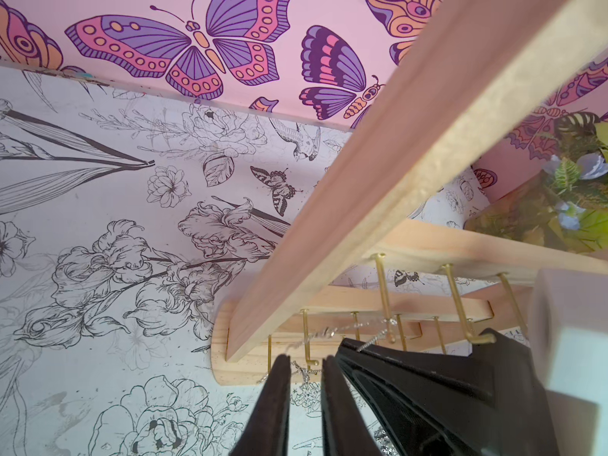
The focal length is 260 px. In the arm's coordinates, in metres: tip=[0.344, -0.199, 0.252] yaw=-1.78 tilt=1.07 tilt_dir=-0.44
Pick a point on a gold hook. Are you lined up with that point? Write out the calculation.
Gold hook: at (453, 286)
Spot straight below the gripper: (224, 388)
Offset right in the picture ~ 0.082 m
Offset up in the picture ~ 0.038 m
Picture right, in the arm's axes = (cos(yaw), sin(yaw)) = (cos(-1.78), sin(-1.78)) = (-0.208, -0.978)
Picture up, in the arm's axes = (-sin(yaw), cos(yaw)) = (0.978, -0.208)
Move = offset right * picture right + offset up * picture up = 0.082 * (-0.208, -0.978) + 0.038 * (0.978, -0.208) = (0.020, -0.088) m
Target = tip + move = (0.344, -0.199) + (0.020, -0.088) = (0.364, -0.287) m
Distance to move = sqrt(0.020**2 + (-0.088)**2) = 0.090 m
Lined up (within 0.02 m)? 0.090 >= 0.02, so no
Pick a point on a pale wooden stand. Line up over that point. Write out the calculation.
Pale wooden stand: at (385, 178)
Spot straight below the gripper: (224, 388)
Offset right in the picture ~ 0.006 m
Offset up in the picture ~ 0.047 m
Picture right, in the arm's axes = (cos(yaw), sin(yaw)) = (cos(-1.78), sin(-1.78)) = (-0.208, -0.978)
Picture up, in the arm's axes = (-sin(yaw), cos(yaw)) = (0.978, -0.208)
Move = offset right * picture right + offset up * picture up = 0.006 * (-0.208, -0.978) + 0.047 * (0.978, -0.208) = (0.045, -0.016) m
Target = tip + move = (0.344, -0.199) + (0.045, -0.016) = (0.389, -0.215) m
Distance to move = sqrt(0.045**2 + (-0.016)**2) = 0.048 m
Lined up before the move (within 0.02 m)? 0.048 >= 0.02, so no
